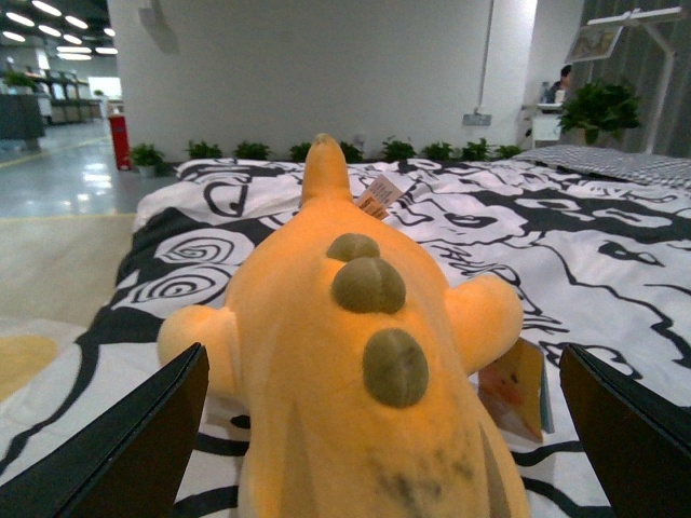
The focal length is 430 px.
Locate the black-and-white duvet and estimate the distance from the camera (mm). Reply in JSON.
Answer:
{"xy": [605, 248], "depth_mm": 584}

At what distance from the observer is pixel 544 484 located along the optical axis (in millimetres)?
221

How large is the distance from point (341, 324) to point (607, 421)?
66 millimetres

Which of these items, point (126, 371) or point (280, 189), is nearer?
point (126, 371)

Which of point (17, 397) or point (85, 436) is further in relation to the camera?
point (17, 397)

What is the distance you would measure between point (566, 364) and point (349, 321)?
55mm

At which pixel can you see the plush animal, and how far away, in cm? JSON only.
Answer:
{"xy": [367, 325], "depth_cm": 11.8}

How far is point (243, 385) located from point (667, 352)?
1.200ft

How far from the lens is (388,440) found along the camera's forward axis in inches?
4.21

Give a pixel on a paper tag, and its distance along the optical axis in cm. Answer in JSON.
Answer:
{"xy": [378, 196], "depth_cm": 29.5}

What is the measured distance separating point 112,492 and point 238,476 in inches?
5.79

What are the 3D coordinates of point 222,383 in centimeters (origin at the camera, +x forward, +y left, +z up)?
(18.4, 5.3, -5.2)

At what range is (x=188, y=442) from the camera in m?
0.092

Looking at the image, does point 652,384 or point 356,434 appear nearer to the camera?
point 356,434

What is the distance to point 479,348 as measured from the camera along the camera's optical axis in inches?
8.05

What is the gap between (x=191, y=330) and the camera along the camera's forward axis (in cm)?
19.8

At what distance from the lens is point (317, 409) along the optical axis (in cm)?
11.8

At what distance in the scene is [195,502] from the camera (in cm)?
18.7

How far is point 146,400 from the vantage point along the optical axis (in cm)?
7.9

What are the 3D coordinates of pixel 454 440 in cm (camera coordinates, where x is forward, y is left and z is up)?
(11.0, -2.8, -4.6)
